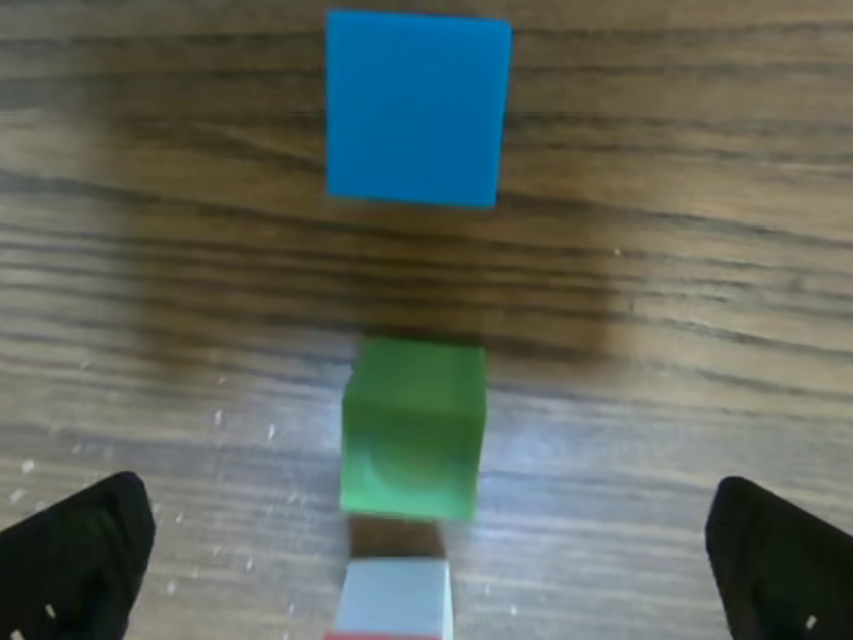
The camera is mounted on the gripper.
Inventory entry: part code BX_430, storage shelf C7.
Relative to the gripper's current aim, how far over and up or down is the green plastic cube near [416, 427]? Give it in cm. Reply in plain English. Answer: Needs 0.3 centimeters left and 0.9 centimeters up to point at the green plastic cube near [416, 427].
Compute the depth of the green plastic cube near [416, 427] in camera coordinates. Give it in cm. Reply in plain English. Answer: That's 10.4 centimeters.
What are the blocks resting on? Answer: The blocks are resting on a brown surface with a wood grain.
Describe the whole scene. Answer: A few colored blocks sit in a rough line on a brown, wood-grained surface: a blue one, a green one, and a pale one with a red strip, partly cut off by the photo's edge. Two dark gripper fingers show at the lower left and lower right, with nothing held between them. Shadows fall across the surface, and small pale specks are scattered on it.
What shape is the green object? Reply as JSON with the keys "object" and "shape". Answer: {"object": "green object", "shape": "cube"}
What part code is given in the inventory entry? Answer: The part code in the entry is BX_430.
